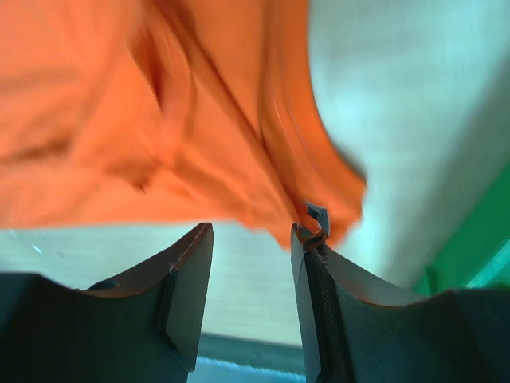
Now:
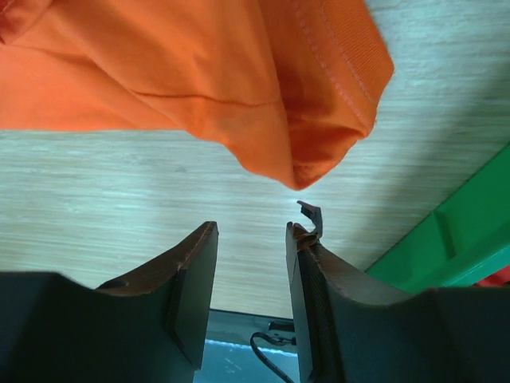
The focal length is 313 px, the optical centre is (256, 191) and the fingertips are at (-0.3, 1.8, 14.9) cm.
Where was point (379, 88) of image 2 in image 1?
[357, 194]
